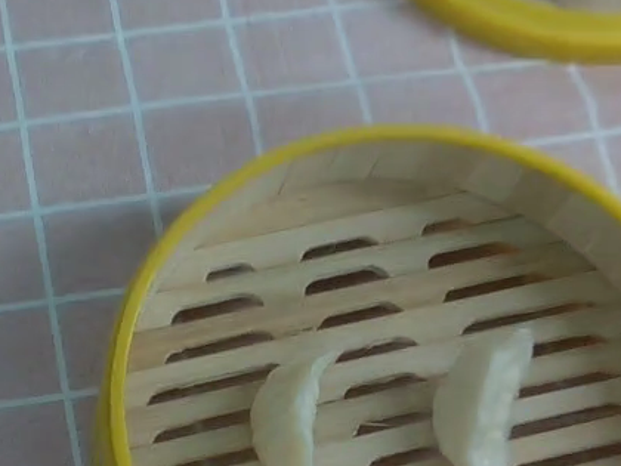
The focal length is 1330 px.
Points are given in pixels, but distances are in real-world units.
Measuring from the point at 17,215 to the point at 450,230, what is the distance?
173mm

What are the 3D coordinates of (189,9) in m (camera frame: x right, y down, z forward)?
(-0.054, -0.100, 0.601)

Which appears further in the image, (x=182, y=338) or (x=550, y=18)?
(x=550, y=18)

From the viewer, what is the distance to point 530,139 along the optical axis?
23.70 inches

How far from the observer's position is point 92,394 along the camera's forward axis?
0.508 meters

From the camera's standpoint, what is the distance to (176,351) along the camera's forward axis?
1.617 ft

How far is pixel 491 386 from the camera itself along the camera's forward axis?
479mm

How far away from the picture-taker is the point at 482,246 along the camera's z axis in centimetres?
53.6

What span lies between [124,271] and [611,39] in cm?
23.3

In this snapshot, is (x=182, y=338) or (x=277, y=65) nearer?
(x=182, y=338)

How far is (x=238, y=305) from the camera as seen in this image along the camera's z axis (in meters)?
0.514

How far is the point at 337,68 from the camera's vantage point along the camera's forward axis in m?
0.600

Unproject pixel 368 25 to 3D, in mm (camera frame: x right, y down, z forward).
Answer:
(25, -93, 614)

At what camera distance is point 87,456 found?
1.630 feet

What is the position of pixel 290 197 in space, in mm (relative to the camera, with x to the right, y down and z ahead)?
(-8, -14, 524)

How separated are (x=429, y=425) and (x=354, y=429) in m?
0.027

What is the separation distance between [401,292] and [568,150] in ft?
0.422

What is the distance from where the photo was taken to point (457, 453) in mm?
478

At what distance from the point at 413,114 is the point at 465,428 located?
0.556ft

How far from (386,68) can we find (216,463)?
0.209 m
